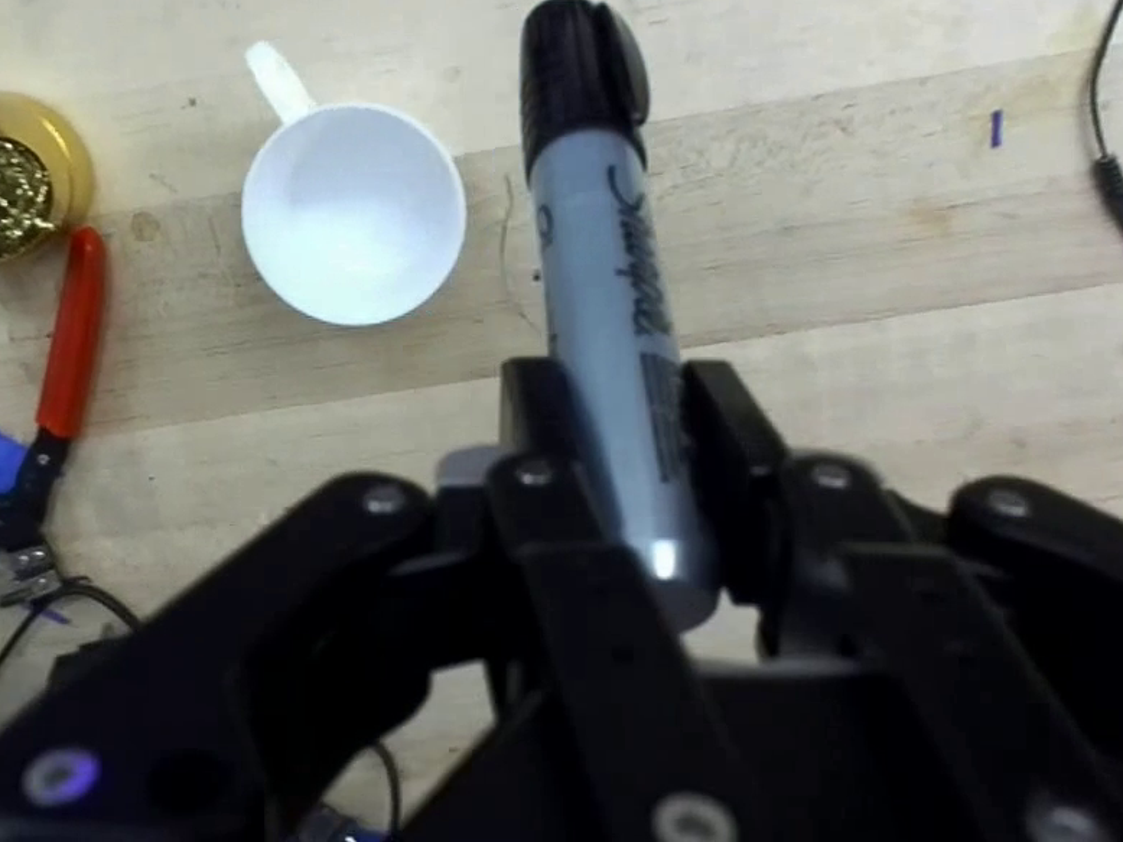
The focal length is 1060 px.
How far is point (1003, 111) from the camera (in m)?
0.407
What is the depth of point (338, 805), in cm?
49.6
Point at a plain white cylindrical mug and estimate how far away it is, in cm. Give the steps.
Position in the image: (351, 197)
Edges: (253, 161), (453, 265)
Apparent size = sqrt((453 - 253)**2 + (265 - 161)**2) = 225 px
Real size ~ 7.3 cm
Distance from the camera = focal length * real size / apparent size = 1060 * 7.3 / 225 = 34.4 cm
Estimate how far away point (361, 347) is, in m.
0.440
